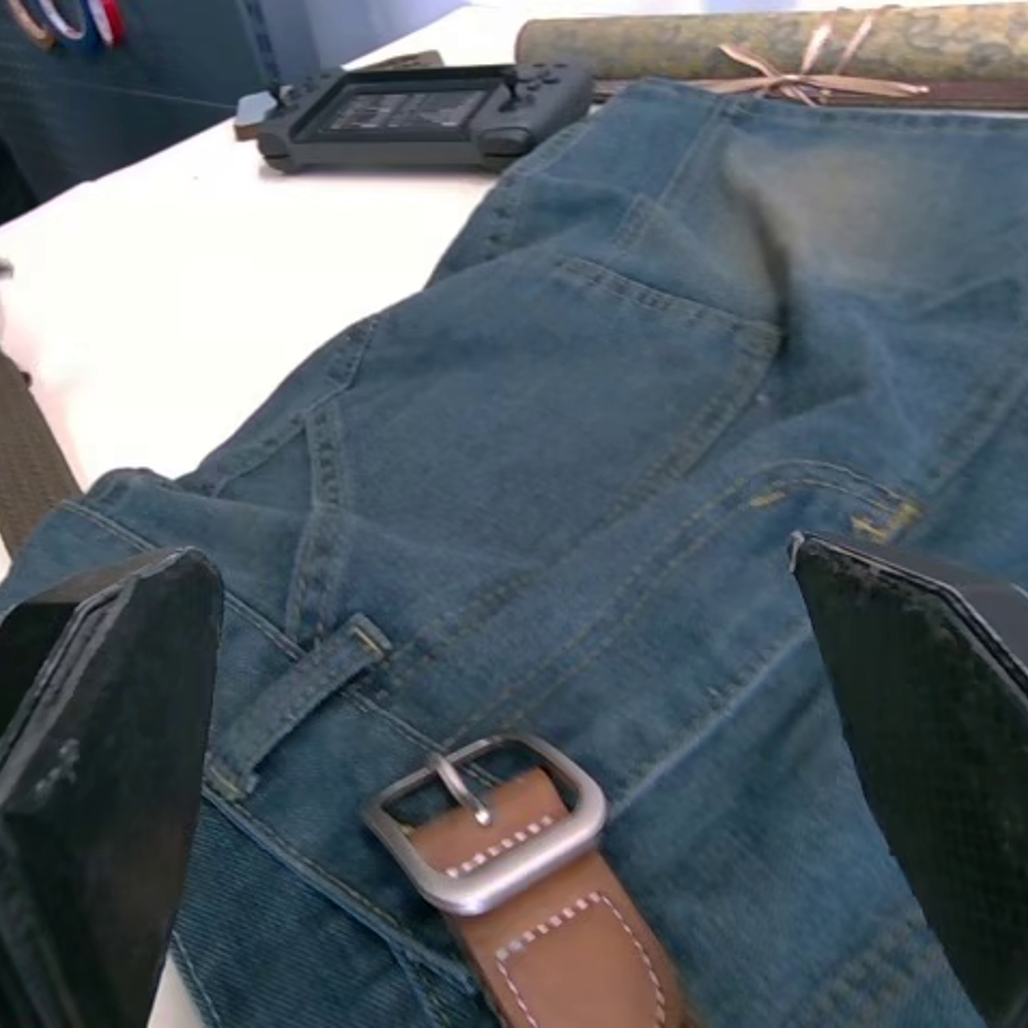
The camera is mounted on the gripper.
### What's the grasp width for the buckle? Answer in metres.
0.039

### The buckle — depth? Answer in metres.
0.146

